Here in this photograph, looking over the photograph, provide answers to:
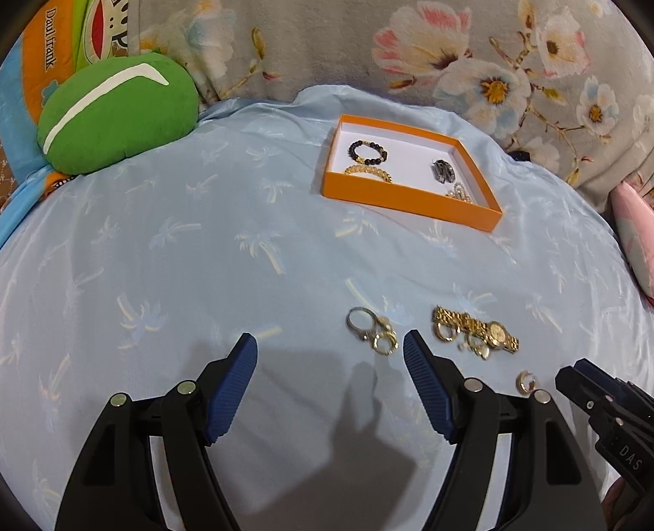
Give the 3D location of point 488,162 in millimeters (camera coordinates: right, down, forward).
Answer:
(283, -181, 364)

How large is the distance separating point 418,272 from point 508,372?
10.8 centimetres

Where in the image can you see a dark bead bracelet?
(367, 151)

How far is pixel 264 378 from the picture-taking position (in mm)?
126

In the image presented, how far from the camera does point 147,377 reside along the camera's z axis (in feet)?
0.365

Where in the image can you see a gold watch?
(482, 329)

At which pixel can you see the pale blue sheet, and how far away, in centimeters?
(169, 229), 20.1 centimeters

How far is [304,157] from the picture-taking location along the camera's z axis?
32.4cm

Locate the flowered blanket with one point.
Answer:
(312, 40)

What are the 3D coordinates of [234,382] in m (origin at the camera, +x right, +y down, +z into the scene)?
(-0.035, 0.044, 0.087)

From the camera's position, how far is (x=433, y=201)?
0.243m

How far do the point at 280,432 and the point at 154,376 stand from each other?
0.078 metres

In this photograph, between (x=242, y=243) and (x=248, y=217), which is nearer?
(x=242, y=243)

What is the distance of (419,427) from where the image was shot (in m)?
0.113

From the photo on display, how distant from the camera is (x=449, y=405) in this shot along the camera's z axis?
0.066 metres

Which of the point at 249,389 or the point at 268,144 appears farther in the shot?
the point at 268,144

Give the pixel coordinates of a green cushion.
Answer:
(117, 109)

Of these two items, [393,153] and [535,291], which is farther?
[393,153]

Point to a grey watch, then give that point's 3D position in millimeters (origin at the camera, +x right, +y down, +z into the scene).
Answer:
(443, 171), at (162, -132, 318)

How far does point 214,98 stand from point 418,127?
0.431 meters

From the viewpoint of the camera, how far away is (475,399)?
0.064 metres

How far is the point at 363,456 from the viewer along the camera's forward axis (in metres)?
0.101

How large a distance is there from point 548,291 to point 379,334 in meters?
0.214
